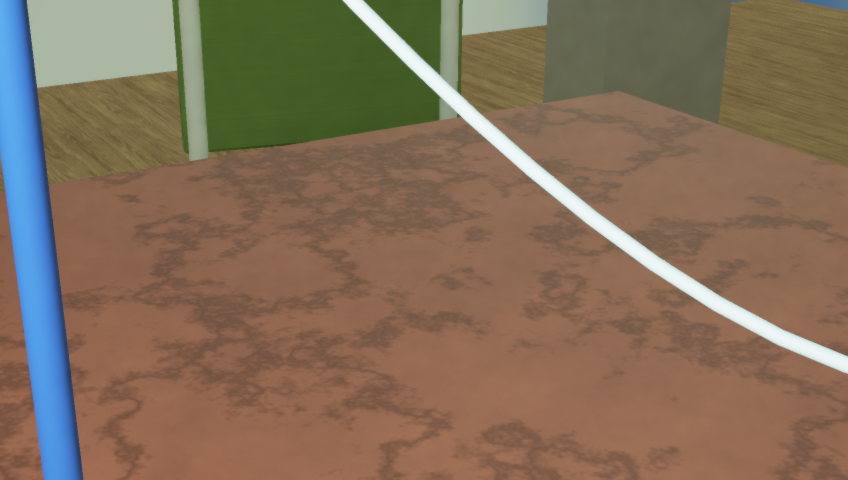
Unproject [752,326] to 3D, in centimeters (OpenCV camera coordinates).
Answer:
(7.2, 1.9, 25.6)

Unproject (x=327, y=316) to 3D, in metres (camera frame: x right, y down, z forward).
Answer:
(-0.058, 0.046, 0.694)

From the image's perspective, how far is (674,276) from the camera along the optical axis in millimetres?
261

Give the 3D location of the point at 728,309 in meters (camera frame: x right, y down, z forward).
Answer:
(0.067, 0.015, 0.257)

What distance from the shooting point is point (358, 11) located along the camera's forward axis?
0.904 feet

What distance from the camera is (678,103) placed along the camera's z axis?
7.094ft

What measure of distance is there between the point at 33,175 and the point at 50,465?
0.327ft

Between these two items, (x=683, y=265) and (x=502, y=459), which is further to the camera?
(x=683, y=265)

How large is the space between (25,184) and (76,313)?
36.7 cm

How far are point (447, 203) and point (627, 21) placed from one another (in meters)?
1.254

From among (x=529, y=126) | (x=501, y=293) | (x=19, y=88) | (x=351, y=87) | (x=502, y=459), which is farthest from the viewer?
(x=351, y=87)

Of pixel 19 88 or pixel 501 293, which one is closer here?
pixel 19 88

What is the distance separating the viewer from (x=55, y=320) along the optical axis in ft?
1.192

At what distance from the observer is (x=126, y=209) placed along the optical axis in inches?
33.87

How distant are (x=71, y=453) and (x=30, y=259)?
70mm

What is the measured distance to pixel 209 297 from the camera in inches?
28.26

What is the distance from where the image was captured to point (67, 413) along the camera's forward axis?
0.376 meters

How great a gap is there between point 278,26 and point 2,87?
1345 mm

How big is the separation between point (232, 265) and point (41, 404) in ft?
1.293

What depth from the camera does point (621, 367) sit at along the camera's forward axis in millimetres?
637

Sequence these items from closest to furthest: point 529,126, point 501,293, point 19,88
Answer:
point 19,88 → point 501,293 → point 529,126

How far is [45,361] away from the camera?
0.366 m
